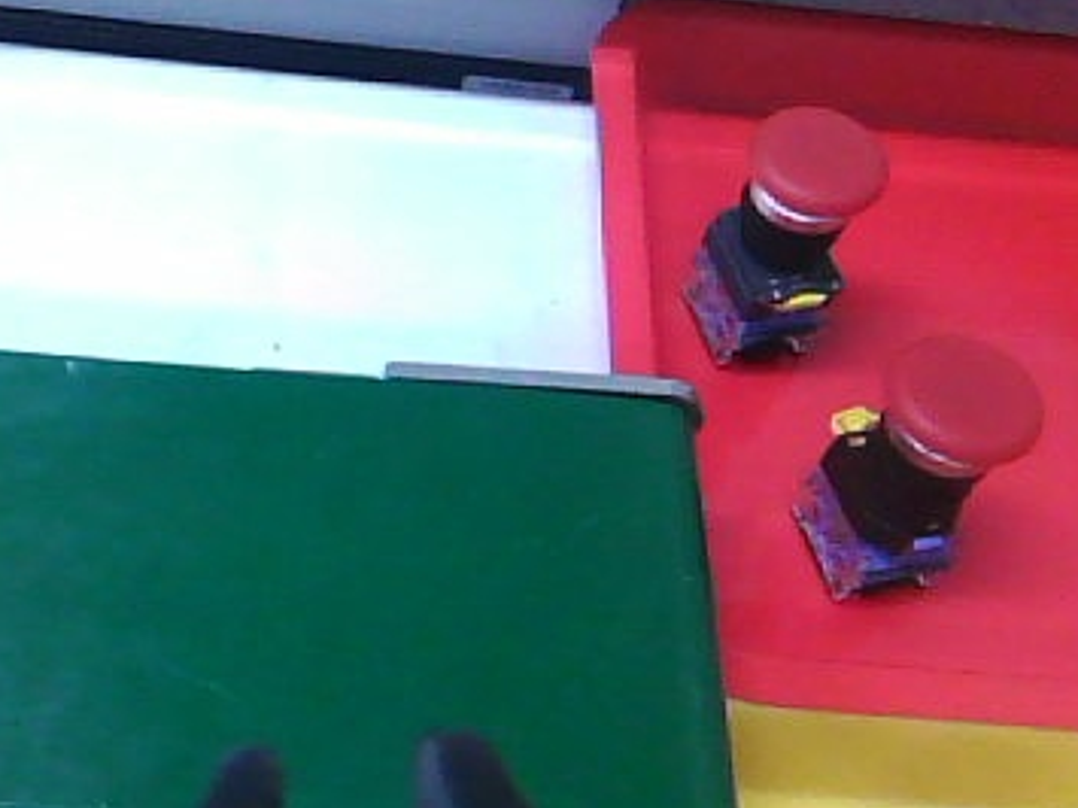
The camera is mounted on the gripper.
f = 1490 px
**Distance of the red button at (967, 405) from the lens?**
About 0.36 metres from the camera.

**Ignore everything else; how wide is the red button at (967, 405)?**
Around 0.04 metres across.

